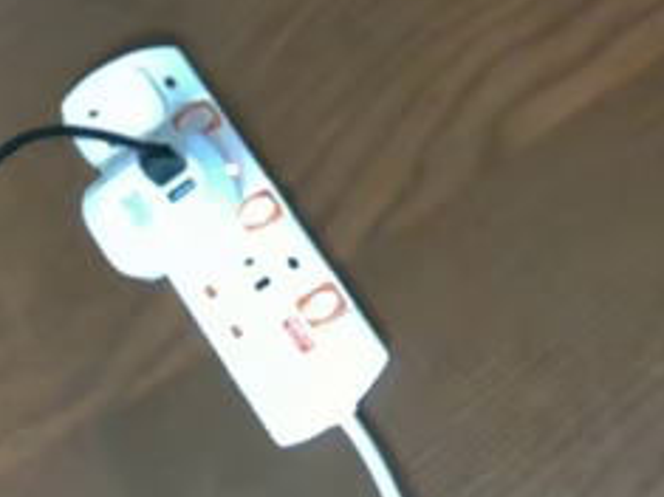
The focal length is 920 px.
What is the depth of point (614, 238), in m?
0.424
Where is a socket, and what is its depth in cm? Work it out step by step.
Location: (210, 235)
Edges: (88, 74), (335, 422)
Size in pixels = √((335 − 88)² + (422 − 74)²) = 427 px
True size ≈ 20.6 cm
Distance = focal length × true size ÷ size in pixels = 920 × 20.6 ÷ 427 = 44.4 cm
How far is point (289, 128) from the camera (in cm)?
46.0
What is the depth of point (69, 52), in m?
0.487
